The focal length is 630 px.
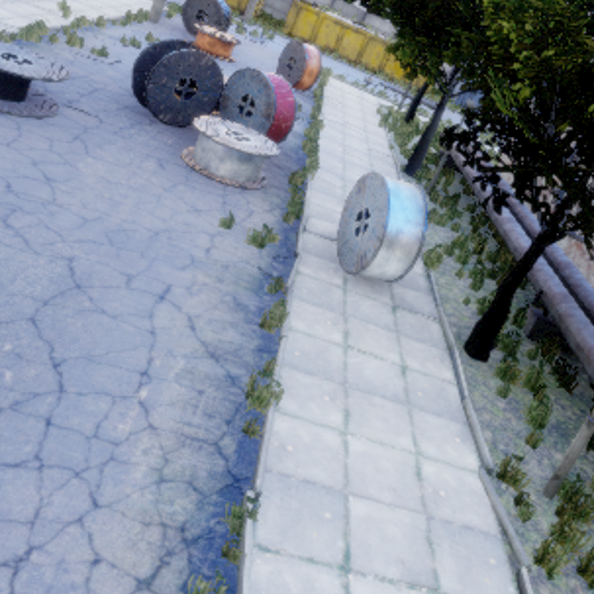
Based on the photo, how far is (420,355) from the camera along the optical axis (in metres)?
10.9

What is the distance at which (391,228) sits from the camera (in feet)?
37.5

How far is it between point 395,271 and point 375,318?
1.14m

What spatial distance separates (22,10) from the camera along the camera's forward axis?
68.9 ft

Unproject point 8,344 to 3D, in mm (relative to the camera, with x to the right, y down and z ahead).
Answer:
(-3131, 426, 7839)

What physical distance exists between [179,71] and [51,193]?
235 inches

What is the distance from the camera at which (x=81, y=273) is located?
9483 millimetres

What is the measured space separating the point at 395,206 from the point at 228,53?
18564mm

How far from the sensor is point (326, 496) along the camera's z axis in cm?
746

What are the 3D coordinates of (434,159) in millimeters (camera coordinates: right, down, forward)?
(5622, -5611, 24452)

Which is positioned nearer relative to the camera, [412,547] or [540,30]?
[412,547]

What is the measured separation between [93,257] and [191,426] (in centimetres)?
353

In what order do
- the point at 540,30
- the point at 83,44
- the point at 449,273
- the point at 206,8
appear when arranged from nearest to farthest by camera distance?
the point at 540,30 → the point at 449,273 → the point at 83,44 → the point at 206,8

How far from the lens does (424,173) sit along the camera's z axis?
69.6 ft

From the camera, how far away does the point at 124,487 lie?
673cm

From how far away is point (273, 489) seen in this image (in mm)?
7314

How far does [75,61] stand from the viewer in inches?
719

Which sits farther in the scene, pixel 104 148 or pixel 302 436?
pixel 104 148

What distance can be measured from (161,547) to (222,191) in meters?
8.89

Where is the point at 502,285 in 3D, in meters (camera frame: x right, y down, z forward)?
(3.72, -0.23, 10.94)

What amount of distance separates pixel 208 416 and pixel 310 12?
41091 mm

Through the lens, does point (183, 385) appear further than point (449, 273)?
No

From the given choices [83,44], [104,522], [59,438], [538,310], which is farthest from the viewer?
[83,44]
